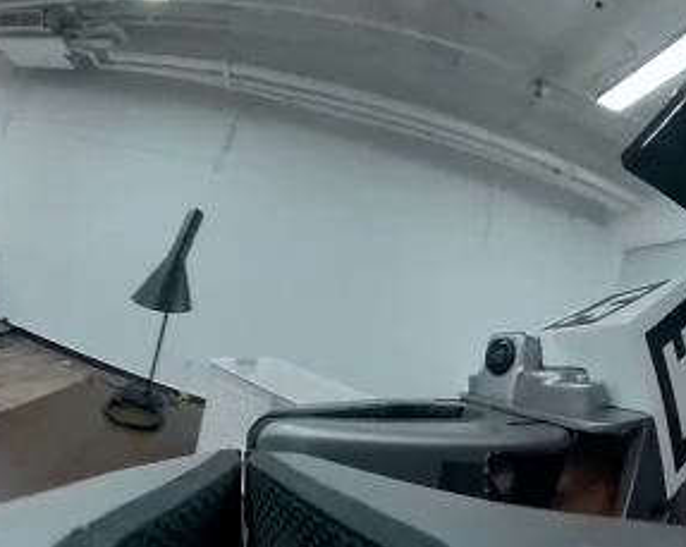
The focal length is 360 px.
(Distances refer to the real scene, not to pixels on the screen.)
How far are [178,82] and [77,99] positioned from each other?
3.769ft

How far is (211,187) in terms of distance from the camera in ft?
9.978

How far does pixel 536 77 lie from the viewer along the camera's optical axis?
2.286m

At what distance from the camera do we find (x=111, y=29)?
94.95 inches

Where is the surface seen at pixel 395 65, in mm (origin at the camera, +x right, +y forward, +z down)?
(543, 3075, -1846)

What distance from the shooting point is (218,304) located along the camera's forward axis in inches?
116.14

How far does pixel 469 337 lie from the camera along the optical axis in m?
3.212

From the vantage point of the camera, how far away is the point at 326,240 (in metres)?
3.142

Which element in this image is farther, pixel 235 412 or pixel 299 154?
pixel 299 154

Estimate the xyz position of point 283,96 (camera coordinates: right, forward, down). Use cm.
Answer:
(-43.7, 279.3, -146.8)

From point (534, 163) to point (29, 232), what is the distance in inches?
186.21

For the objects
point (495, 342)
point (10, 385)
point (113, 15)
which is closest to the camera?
point (495, 342)

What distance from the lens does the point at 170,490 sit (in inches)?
2.92

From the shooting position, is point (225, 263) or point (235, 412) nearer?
point (235, 412)

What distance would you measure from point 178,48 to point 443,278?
10.505ft

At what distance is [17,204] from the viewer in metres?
2.685

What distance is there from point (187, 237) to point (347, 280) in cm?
236.4

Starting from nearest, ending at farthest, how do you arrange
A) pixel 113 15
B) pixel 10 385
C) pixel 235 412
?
pixel 235 412 < pixel 10 385 < pixel 113 15

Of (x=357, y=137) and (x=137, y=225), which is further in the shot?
(x=357, y=137)

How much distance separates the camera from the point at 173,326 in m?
2.878

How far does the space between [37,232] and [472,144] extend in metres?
4.105

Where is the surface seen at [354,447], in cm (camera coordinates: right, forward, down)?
(0.5, 10.3, 5.2)

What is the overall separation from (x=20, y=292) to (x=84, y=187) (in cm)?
128.3
